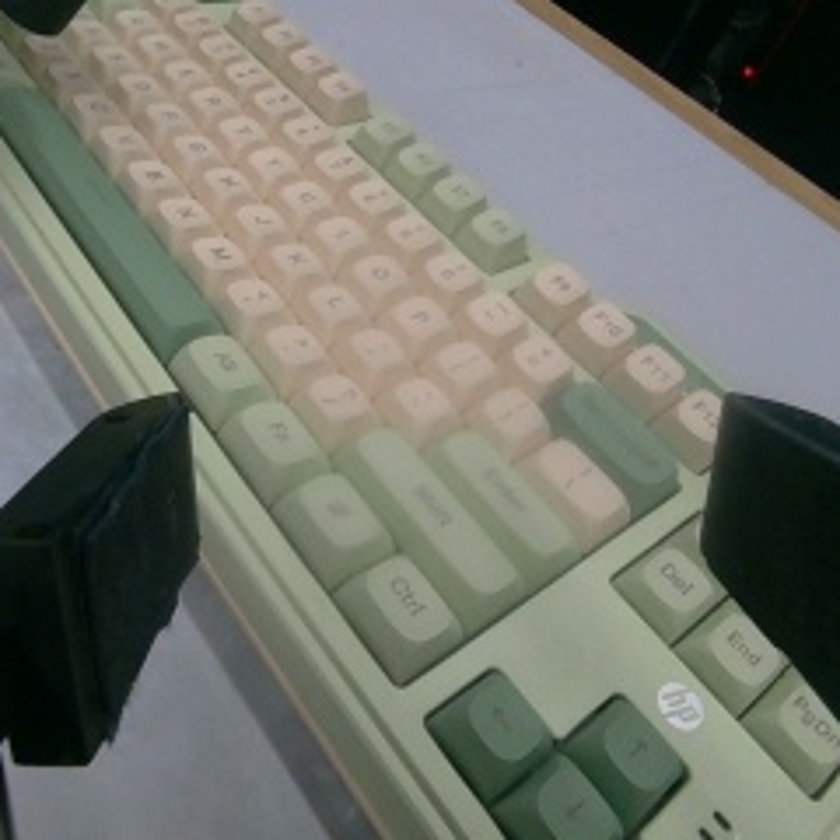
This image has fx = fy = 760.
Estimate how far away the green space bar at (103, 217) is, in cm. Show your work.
Physical size ≈ 1.7 cm
Endpoints: (73, 239), (125, 202)
Size in the image = √((125 − 73)² + (239 − 202)²) = 64 px
Depth = focal length × physical size / size in the image = 760 × 1.7 / 64 = 20.2 cm
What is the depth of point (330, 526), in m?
0.158
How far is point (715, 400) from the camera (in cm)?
20.5
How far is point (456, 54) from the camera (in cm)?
42.4
